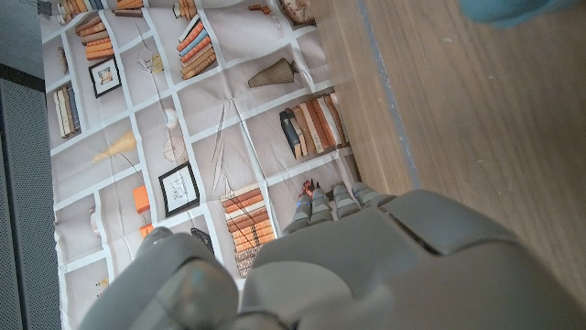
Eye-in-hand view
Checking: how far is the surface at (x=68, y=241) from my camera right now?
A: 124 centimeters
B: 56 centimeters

B

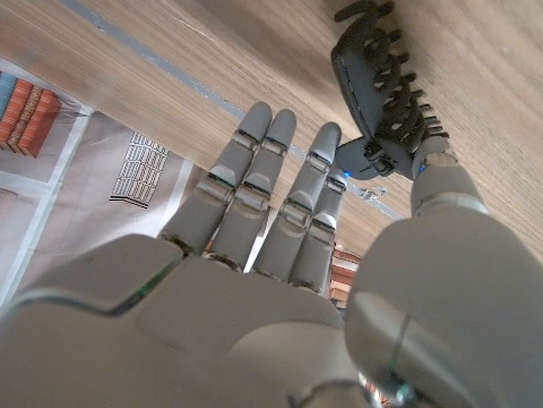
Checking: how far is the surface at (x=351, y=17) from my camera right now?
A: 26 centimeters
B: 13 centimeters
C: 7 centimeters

B

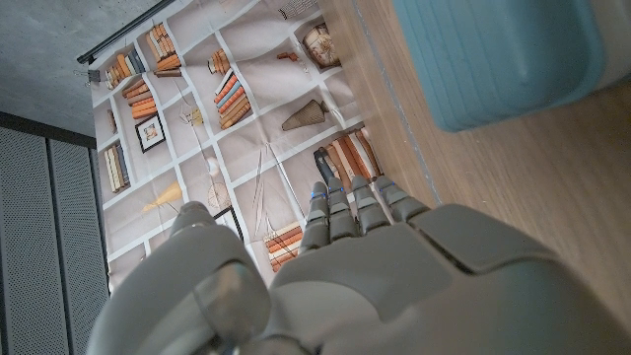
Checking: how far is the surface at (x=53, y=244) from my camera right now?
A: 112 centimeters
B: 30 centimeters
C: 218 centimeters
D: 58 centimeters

A

